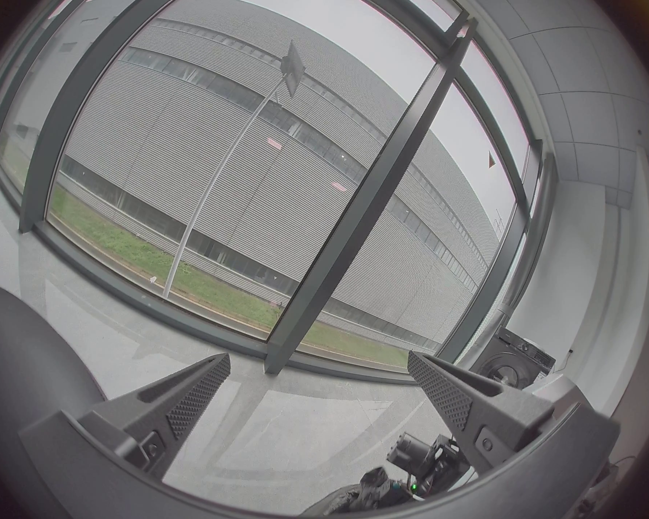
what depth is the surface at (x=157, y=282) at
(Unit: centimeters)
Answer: I'd say 59.8 centimeters.
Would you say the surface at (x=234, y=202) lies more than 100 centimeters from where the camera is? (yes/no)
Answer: No.
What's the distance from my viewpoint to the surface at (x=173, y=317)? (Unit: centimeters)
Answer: Looks like 58.7 centimeters.
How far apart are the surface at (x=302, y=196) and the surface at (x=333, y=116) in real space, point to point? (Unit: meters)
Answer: Around 0.352 meters.
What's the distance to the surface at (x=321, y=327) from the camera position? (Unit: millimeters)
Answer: 883 millimeters, roughly.
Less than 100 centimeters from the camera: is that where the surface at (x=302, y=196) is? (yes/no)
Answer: Yes.
